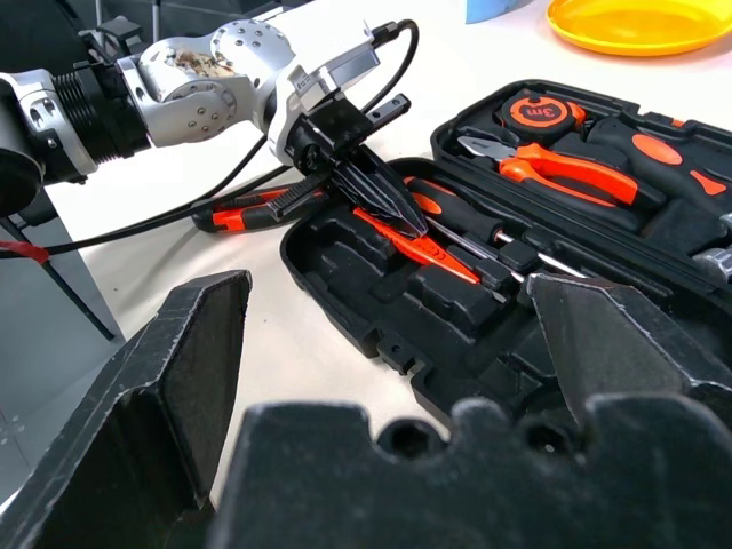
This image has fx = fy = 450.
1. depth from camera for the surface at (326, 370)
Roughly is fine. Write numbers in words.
twenty-five centimetres
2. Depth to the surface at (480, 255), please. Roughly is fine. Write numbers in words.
twenty-seven centimetres
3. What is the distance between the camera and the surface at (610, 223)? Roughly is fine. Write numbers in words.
twenty-six centimetres
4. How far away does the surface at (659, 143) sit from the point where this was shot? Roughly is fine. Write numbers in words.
thirty centimetres
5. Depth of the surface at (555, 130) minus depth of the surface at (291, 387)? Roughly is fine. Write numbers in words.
eight centimetres
